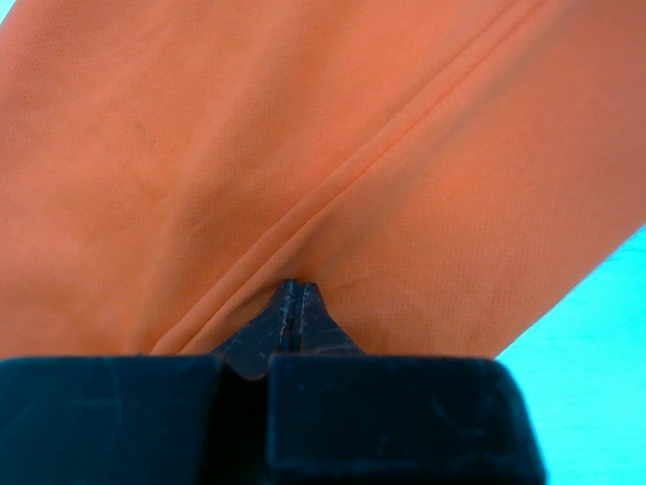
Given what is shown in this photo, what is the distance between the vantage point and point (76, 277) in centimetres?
14.3

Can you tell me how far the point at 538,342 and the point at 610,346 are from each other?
0.03 meters

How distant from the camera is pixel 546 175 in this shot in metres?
0.14

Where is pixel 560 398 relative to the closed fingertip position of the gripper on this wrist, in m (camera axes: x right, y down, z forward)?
(0.100, 0.042, 0.002)

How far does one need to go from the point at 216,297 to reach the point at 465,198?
0.10m

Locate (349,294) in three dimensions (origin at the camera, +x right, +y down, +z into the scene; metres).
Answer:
(0.013, 0.018, 0.146)

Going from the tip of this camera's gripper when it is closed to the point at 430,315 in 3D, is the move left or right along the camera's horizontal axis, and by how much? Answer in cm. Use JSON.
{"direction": "right", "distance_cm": 4.6}

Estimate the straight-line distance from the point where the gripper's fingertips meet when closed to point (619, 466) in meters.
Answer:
0.14

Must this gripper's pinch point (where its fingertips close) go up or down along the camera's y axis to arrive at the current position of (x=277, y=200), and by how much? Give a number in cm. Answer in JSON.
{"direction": "up", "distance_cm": 3.3}

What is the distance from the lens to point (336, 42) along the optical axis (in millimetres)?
141

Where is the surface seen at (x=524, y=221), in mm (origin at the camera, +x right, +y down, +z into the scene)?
(73, -9, 138)

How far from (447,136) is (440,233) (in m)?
0.03

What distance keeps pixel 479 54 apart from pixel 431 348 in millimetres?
103

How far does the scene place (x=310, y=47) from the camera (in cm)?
14.0

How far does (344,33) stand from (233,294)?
3.99 inches

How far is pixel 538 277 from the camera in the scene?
5.46 inches

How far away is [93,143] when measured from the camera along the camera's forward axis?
14.2 centimetres

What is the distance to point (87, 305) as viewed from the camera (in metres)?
0.14

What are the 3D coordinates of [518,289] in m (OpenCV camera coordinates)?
(0.072, 0.015, 0.139)

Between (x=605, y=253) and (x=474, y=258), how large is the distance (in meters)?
0.05

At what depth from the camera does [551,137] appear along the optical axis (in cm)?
13.8

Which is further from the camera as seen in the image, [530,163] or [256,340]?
[530,163]

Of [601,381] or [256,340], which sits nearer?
[256,340]

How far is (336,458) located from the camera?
30 millimetres
